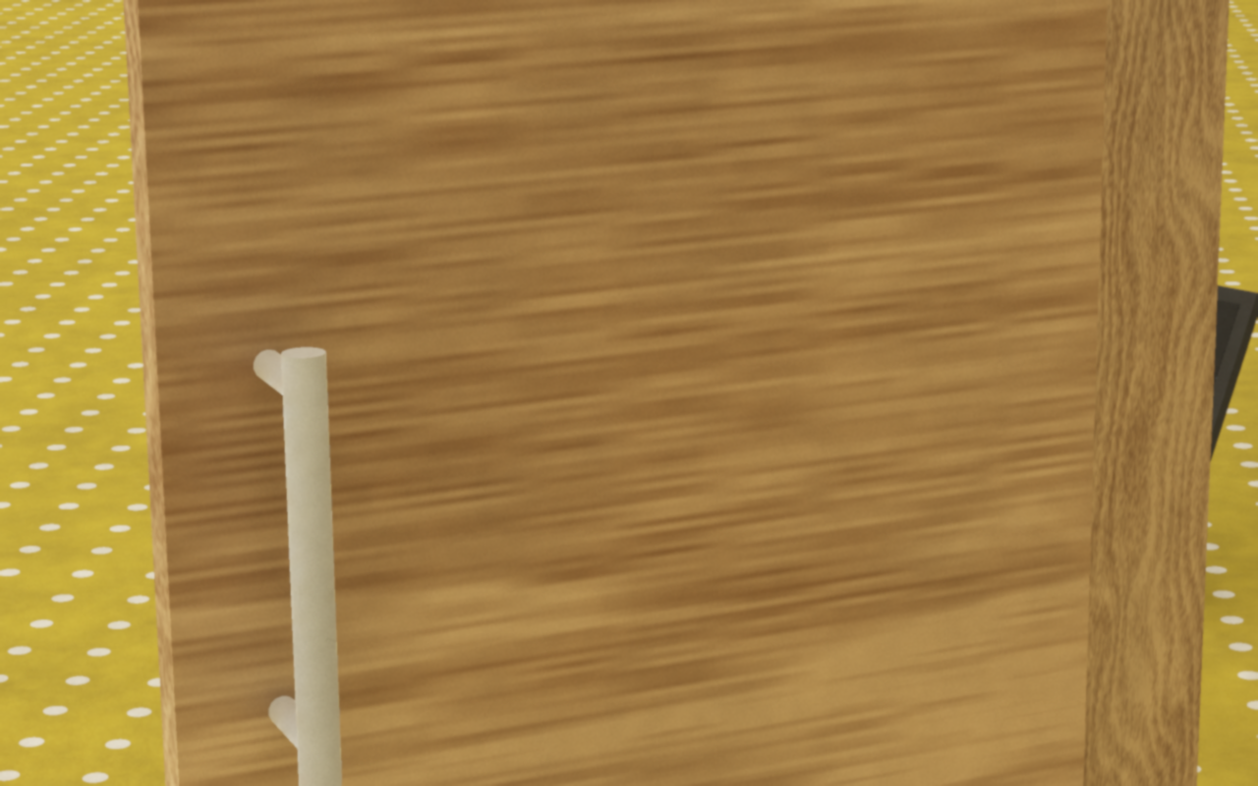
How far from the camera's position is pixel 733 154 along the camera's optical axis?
811 millimetres

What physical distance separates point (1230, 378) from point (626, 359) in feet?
3.318

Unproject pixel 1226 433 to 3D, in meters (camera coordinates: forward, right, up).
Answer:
(2.145, 0.424, -0.029)

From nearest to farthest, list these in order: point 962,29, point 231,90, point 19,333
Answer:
point 231,90, point 962,29, point 19,333

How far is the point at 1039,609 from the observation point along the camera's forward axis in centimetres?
88.7

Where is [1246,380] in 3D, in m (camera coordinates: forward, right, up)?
(2.286, 0.468, 0.009)

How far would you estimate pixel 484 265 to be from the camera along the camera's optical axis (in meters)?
0.788

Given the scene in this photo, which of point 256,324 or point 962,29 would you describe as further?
point 962,29

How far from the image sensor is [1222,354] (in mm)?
1767

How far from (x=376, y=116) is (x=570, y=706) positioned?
0.576 ft

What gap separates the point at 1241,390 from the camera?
2.259m

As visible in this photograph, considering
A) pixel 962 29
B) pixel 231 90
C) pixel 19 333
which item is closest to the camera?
pixel 231 90

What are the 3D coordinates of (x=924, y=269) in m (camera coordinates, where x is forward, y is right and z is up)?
(0.843, 0.083, 0.034)

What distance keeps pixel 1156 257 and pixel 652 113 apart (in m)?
0.220

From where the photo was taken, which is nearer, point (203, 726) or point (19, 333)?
point (203, 726)

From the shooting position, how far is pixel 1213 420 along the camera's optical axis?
5.769ft

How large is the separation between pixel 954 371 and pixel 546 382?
0.125 metres

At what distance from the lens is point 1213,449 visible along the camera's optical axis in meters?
1.761

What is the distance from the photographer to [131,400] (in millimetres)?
2264

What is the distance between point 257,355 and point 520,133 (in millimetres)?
89

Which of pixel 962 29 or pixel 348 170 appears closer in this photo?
pixel 348 170

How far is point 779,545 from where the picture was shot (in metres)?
0.845

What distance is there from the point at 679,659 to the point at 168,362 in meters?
0.174
